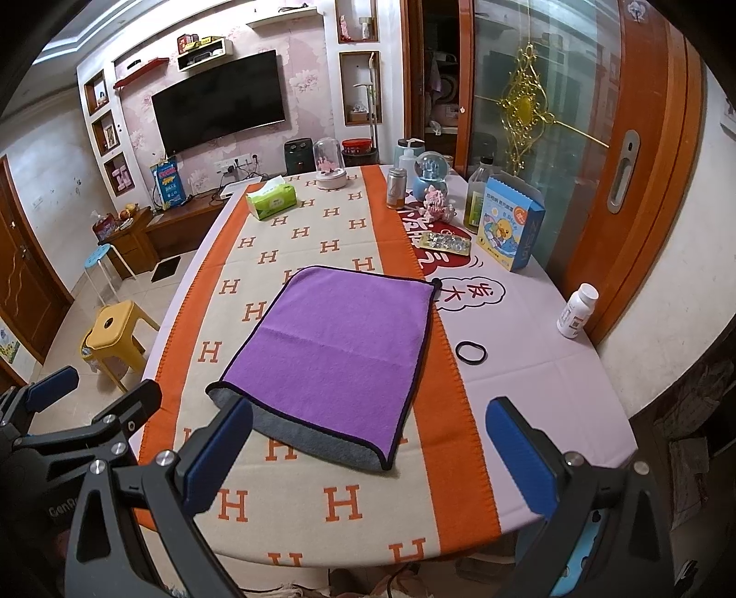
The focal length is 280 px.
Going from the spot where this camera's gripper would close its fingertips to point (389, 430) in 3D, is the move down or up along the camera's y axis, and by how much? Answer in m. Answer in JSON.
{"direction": "down", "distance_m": 0.115}

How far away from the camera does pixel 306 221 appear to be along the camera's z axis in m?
0.725

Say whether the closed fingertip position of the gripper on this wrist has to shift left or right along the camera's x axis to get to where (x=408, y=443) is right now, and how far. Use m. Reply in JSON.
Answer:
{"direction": "right", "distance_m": 0.050}

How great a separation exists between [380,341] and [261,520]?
0.322 meters

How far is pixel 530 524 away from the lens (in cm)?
24.6

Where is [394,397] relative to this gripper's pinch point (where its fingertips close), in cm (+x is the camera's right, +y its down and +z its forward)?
(3.5, 7.7, 25.2)

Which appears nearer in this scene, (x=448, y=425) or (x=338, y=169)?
(x=448, y=425)

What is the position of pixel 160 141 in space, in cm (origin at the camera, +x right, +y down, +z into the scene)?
(-177.2, -147.5, 154.9)

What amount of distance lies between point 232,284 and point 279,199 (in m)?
0.332

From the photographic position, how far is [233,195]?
3.067 ft

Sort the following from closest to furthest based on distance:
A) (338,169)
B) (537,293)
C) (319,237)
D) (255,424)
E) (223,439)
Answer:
(223,439) → (255,424) → (537,293) → (319,237) → (338,169)

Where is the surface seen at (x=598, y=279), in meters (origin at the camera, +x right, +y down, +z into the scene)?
(0.440, -0.068, 0.405)

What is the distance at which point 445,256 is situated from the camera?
0.597 m

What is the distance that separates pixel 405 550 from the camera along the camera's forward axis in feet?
0.800

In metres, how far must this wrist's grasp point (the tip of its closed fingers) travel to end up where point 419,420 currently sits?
0.262

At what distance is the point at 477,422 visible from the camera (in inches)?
13.78

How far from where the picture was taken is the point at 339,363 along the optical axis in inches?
16.63

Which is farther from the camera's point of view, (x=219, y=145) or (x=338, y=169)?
(x=219, y=145)

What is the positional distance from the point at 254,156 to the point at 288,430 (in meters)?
2.310

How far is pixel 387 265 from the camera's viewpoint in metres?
0.581

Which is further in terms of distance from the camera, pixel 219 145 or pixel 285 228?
pixel 219 145

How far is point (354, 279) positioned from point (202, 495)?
1.633 ft

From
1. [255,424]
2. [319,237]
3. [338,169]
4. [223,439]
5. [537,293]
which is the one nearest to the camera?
[223,439]

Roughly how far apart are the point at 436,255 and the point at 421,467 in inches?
17.16

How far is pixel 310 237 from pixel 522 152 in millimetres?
611

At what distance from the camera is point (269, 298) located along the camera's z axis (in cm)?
53.3

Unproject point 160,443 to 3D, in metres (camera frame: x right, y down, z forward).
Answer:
(-0.339, 0.207, 0.328)
